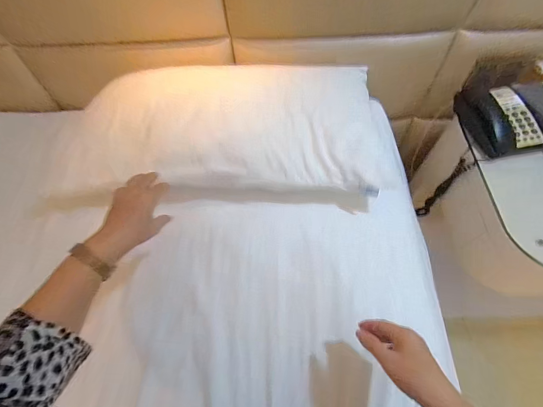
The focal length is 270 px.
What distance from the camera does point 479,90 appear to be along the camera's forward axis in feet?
2.25

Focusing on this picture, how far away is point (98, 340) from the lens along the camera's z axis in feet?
1.73

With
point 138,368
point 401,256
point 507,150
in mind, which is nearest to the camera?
point 138,368

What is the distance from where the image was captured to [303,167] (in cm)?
59.7

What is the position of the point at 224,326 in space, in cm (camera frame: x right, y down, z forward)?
(-9.3, 24.8, 54.0)

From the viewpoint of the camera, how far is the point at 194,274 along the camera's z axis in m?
0.60

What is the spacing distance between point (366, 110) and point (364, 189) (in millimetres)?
219

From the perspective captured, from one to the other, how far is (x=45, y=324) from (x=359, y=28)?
0.99 meters

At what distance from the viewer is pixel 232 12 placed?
2.434ft

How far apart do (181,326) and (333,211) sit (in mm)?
417

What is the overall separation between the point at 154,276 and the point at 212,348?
0.663ft

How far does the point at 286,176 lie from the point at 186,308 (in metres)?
0.35

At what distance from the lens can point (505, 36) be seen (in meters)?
0.76

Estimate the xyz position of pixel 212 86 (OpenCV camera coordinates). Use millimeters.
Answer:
(-139, -275, 646)

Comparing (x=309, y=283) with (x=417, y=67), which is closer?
(x=309, y=283)

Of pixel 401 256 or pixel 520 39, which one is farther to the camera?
pixel 520 39

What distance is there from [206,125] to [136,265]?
34.7 centimetres

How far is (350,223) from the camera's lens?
638 mm

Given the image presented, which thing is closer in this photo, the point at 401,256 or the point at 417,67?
the point at 401,256

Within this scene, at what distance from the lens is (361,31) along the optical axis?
83.0 centimetres

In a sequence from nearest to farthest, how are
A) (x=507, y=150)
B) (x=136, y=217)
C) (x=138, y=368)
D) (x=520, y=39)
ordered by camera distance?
(x=136, y=217) → (x=138, y=368) → (x=507, y=150) → (x=520, y=39)

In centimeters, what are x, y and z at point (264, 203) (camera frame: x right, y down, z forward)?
(-1.8, 0.1, 63.9)

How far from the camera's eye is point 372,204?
0.66 meters
